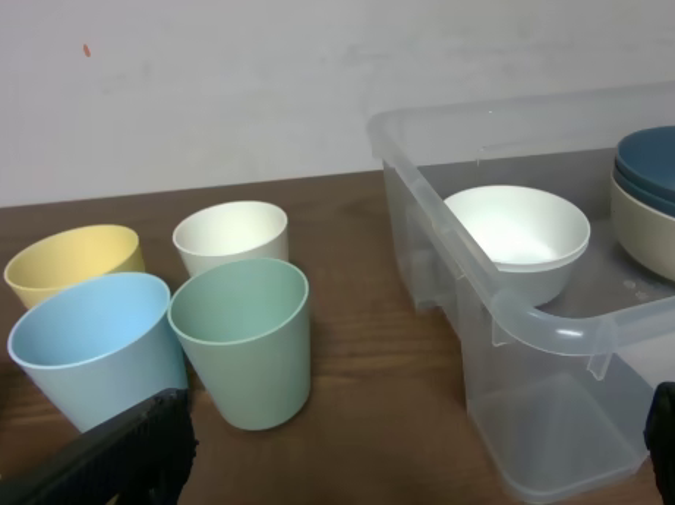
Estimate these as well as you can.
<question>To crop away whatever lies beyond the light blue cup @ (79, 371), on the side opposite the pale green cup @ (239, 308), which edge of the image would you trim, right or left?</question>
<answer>left</answer>
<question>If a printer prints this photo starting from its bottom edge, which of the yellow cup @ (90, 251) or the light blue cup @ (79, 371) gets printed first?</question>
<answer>the light blue cup</answer>
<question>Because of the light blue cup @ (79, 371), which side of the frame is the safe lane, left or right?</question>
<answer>right</answer>
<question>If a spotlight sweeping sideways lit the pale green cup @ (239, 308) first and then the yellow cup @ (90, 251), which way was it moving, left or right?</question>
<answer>left</answer>
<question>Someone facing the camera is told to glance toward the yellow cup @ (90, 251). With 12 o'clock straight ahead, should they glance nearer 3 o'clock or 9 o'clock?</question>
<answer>3 o'clock</answer>
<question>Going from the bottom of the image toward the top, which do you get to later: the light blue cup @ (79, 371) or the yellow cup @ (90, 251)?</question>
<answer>the yellow cup</answer>
